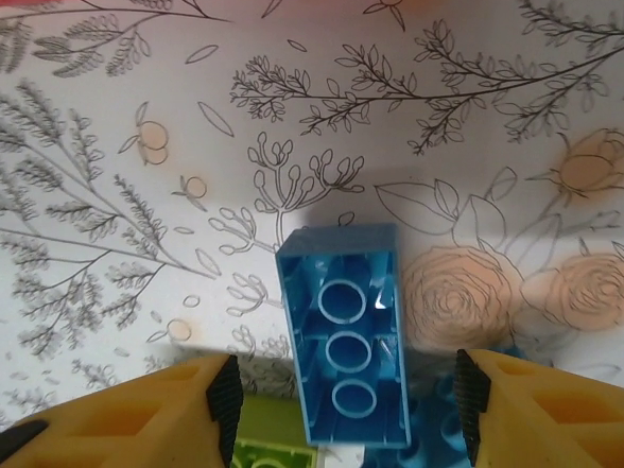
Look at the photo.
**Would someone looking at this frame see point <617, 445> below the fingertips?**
Yes.

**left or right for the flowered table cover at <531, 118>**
Right.

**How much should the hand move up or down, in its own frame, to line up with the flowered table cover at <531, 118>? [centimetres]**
Up by 4.8cm.

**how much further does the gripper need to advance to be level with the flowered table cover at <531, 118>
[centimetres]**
4.2cm.

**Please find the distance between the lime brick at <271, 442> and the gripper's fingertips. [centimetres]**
5.9cm.

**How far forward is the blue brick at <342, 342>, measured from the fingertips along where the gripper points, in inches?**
0.9in.

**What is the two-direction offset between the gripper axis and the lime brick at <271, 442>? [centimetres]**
Left by 2.4cm, down by 5.0cm.

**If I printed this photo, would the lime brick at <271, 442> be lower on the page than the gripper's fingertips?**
Yes.

